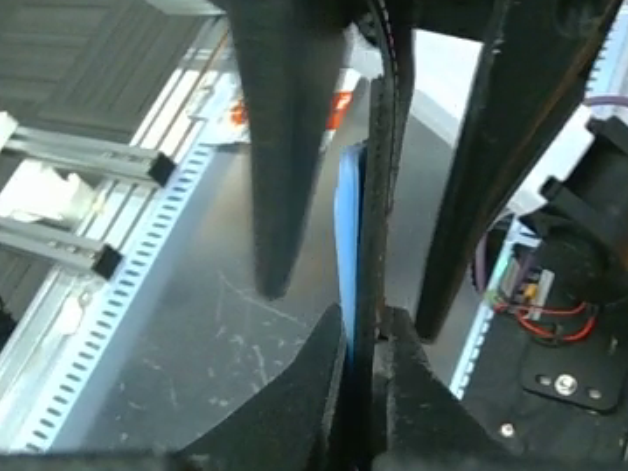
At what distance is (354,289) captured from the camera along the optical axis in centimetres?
12.9

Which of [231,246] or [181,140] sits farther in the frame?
[181,140]

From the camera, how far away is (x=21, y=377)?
2.456ft

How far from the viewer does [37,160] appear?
2.981 ft

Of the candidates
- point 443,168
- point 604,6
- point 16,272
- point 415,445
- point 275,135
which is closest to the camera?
point 415,445

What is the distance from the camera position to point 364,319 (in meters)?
0.12

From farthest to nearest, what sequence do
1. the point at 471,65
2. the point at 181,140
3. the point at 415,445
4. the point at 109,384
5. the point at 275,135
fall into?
the point at 181,140 > the point at 109,384 > the point at 471,65 > the point at 275,135 > the point at 415,445

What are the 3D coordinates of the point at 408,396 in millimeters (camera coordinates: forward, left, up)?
(95, -12, -20)

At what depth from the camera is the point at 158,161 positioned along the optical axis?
0.79 metres

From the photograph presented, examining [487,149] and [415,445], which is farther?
[487,149]

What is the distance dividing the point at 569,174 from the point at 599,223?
0.04 metres

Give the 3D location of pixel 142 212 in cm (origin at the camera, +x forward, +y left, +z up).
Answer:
(79.0, 17.1, 2.3)

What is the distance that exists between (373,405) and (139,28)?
260.6 cm

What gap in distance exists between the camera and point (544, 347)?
518mm

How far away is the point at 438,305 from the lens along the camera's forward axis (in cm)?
16.3

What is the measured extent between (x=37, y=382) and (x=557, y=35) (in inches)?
27.57

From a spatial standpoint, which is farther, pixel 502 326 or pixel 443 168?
pixel 443 168

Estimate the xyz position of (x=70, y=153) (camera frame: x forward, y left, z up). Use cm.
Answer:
(86.4, 26.5, 9.1)

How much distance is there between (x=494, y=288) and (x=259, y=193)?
433mm

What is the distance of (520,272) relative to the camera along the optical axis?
1.831 feet

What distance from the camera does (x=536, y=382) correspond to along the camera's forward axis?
508mm

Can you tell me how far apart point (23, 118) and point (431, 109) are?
238.0 centimetres

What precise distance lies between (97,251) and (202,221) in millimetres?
105
